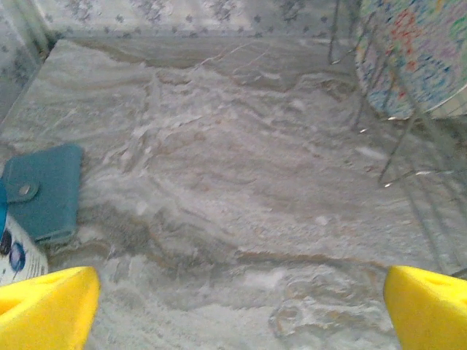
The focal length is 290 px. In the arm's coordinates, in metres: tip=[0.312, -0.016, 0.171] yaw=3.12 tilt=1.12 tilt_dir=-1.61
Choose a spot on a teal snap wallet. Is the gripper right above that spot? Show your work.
Teal snap wallet: pixel (42, 191)
Spot straight below the gripper: (235, 349)
Offset right in the image ≈ -0.186 m
Offset up in the image ≈ 0.126 m
Image right, in the arm's axes = (cos(yaw), sin(yaw)) = (cos(3.12), sin(3.12)) = (-1.000, 0.022)
Image up, in the arm's axes = (-sin(yaw), cos(yaw)) = (-0.022, -1.000)
Move = offset right · image right + offset up · image up = -0.186 · (-1.000, 0.022) + 0.126 · (-0.022, -1.000) = (0.183, -0.130) m
Target = tip + move = (0.312, -0.016) + (0.183, -0.130) = (0.495, -0.146) m
Length of the move = √(0.183² + (-0.130)²) = 0.224 m
Lined up (within 0.02 m)? 0.224 ≥ 0.02, so no
